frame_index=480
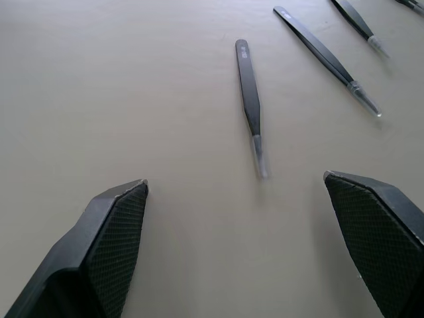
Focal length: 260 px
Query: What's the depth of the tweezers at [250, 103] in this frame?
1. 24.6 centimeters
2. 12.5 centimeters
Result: 2
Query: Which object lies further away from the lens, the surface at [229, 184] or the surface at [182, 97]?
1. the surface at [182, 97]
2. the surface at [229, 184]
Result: 1
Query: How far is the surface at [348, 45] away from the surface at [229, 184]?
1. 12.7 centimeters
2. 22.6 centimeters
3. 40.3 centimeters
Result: 1
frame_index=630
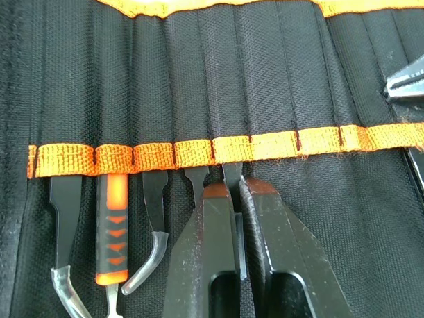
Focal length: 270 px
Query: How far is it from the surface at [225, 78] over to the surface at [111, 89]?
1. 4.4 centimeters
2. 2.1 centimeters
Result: 1
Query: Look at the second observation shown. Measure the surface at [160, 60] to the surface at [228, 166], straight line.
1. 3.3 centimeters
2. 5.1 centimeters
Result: 2
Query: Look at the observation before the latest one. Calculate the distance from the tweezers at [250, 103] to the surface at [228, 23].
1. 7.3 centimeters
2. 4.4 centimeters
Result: 1
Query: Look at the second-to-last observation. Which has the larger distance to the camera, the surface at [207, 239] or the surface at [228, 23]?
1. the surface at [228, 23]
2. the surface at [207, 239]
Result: 1
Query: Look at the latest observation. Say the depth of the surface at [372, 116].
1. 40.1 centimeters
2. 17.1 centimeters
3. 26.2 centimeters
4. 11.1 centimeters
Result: 4
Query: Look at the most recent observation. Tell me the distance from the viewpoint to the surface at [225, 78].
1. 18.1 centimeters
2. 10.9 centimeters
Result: 2
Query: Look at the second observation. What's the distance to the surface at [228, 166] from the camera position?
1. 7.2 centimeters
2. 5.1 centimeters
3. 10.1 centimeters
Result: 3
